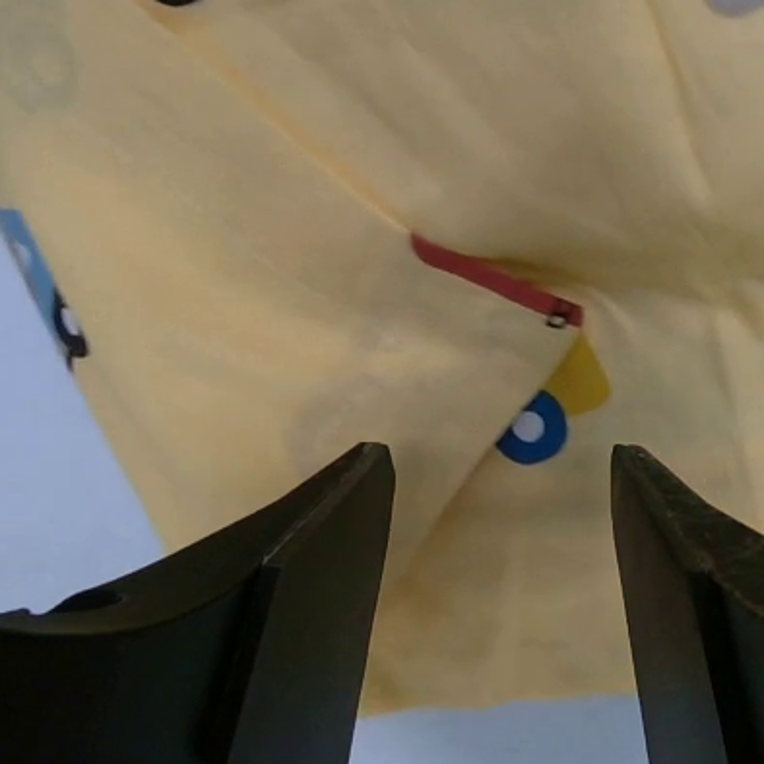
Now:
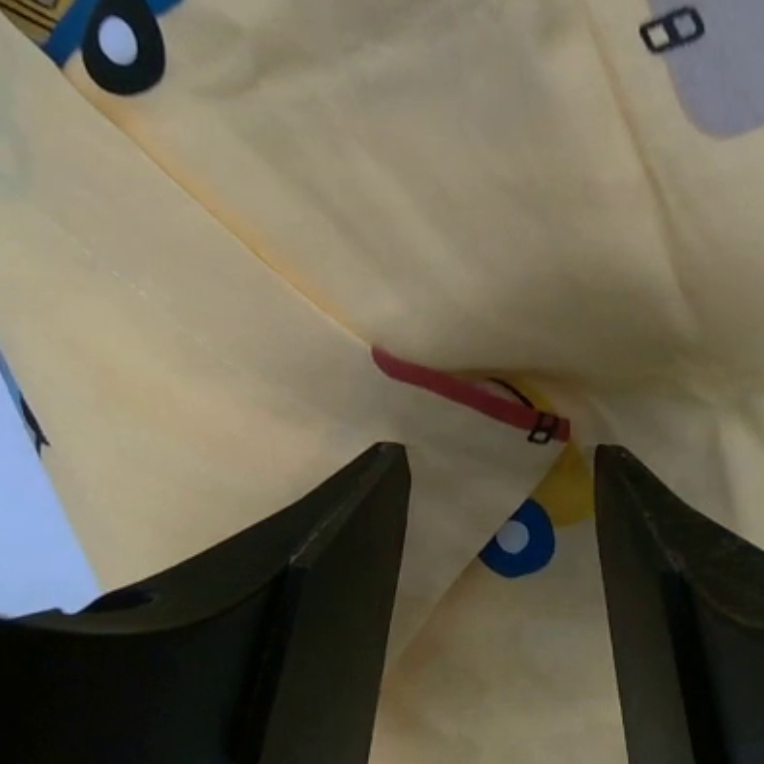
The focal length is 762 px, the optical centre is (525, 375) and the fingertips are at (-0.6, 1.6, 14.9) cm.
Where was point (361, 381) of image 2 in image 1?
[394, 274]
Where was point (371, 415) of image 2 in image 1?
[401, 310]
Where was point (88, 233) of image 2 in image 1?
[127, 141]
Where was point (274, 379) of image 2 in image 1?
[309, 277]
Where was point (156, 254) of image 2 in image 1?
[195, 159]
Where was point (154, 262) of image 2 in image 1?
[193, 167]
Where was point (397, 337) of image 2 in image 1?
[434, 222]
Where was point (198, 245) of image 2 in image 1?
[238, 148]
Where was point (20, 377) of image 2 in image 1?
[63, 287]
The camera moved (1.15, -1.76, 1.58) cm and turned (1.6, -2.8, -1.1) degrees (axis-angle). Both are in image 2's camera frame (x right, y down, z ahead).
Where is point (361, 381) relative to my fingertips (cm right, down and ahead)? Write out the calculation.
In image 1: (394, 274)
Lens distortion: small
Corrected for the turn = (394, 274) rotated by (-1.6, 2.8, 1.1) degrees = (434, 294)
Shift in y = 294 − 381 = -87 px
Pixels from centre = 294 − 375 = -81 px
Depth = (focal length × move down − pixels from centre × move ahead) / shift = (762 × (-1.76) − (-81) × 1.58) / (-87) = (-1341.12 − (-127.98)) / (-87) = -1213.14 / (-87) = 13.9 cm
Right of the camera = (x − centre x) × depth / focal length = (361 − 525) × 13.9 / 762 = -3.0 cm
Down from the camera = (y − centre y) × depth / focal length = (381 − 375) × 13.9 / 762 = 0.1 cm
Offset = (right, down, depth) − fingertips = (-3.0, 0.1, 13.9) − (-0.6, 1.6, 14.9) = (-2.4, -1.5, -1.0) cm
If I closed now, would that point be between the fingertips? maybe
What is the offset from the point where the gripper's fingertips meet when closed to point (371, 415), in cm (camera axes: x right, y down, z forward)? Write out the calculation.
In image 1: (401, 310)
Lens distortion: small
Corrected for the turn = (401, 310) rotated by (-1.6, 2.8, 1.1) degrees = (440, 330)
Shift in y = 330 − 415 = -85 px
Pixels from centre = 330 − 375 = -45 px
Depth = (focal length × move down − pixels from centre × move ahead) / shift = (762 × (-1.76) − (-45) × 1.58) / (-85) = (-1341.12 − (-71.1)) / (-85) = -1270.02 / (-85) = 14.9 cm
Right of the camera = (x − centre x) × depth / focal length = (371 − 525) × 14.9 / 762 = -3.0 cm
Down from the camera = (y − centre y) × depth / focal length = (415 − 375) × 14.9 / 762 = 0.8 cm
Offset = (right, down, depth) − fingertips = (-3.0, 0.8, 14.9) − (-0.6, 1.6, 14.9) = (-2.4, -0.8, 0.0) cm
If I closed now, would that point be between the fingertips? maybe
